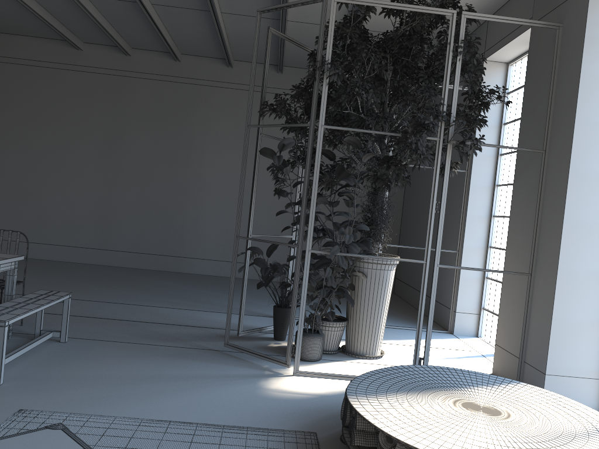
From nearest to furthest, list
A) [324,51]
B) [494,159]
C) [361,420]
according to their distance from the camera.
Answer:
[361,420], [494,159], [324,51]

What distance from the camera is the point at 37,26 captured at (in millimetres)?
9392

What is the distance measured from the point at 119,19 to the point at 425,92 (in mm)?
5887

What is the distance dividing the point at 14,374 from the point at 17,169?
24.1ft

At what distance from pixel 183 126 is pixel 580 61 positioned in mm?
7590

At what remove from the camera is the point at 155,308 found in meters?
6.84

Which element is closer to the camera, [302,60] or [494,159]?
[494,159]

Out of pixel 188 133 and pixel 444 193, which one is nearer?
pixel 444 193

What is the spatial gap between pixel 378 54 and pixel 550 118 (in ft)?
5.59

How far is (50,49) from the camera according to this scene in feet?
33.2

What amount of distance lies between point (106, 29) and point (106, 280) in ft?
13.8

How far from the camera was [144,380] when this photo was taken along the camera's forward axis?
4171mm

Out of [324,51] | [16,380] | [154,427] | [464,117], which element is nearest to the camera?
[154,427]

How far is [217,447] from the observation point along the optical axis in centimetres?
315

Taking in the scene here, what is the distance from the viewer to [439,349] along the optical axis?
6.22 metres

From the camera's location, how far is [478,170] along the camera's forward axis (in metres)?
7.07

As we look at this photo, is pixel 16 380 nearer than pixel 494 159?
Yes

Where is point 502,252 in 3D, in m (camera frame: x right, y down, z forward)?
(2.62, 0.36, 6.70)

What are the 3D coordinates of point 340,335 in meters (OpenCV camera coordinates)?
(0.43, 1.18, 5.51)

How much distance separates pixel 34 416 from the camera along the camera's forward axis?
3.32 metres

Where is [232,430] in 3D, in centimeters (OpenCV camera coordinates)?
(-44, 136, 341)

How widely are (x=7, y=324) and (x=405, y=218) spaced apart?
7.80 meters

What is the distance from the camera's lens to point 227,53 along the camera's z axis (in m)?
9.59
